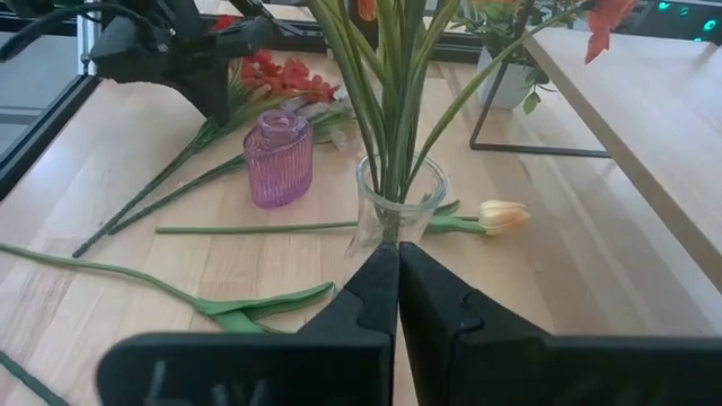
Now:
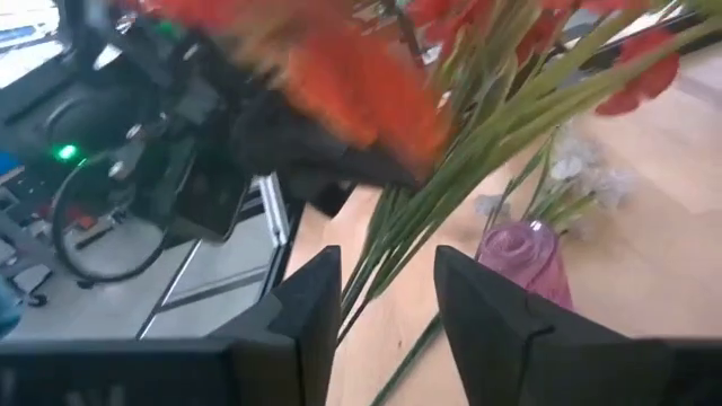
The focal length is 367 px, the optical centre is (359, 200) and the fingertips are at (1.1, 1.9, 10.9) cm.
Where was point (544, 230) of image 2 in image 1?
[305, 123]
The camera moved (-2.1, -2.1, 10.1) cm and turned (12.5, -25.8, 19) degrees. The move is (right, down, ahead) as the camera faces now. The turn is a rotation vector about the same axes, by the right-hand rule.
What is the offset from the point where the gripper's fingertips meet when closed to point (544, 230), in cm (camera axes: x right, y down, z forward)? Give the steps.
Same point in image 1: (305, 123)
Lens distortion: small
Corrected for the turn = (305, 123) rotated by (-12.5, 25.8, -19) degrees = (462, 197)
Shift in x = 462 - 544 = -82 px
Pixels from centre = 462 - 359 = 103 px
Depth = (focal length * move right - pixels from centre * move ahead) / shift = (367 * (-2.1) - 103 * 10.1) / (-82) = (-770.7 - 1040.3) / (-82) = -1811 / (-82) = 22.1 cm
Right of the camera = (x - centre x) * depth / focal length = (544 - 359) * 22.1 / 367 = 11.1 cm
Down from the camera = (y - centre y) * depth / focal length = (230 - 200) * 22.1 / 367 = 1.8 cm
From the fingertips = (right, down, depth) - fingertips = (11.1, 1.8, 22.1) - (1.1, 1.9, 10.9) = (10.0, -0.1, 11.2) cm
If I closed now, would that point be between the fingertips? no
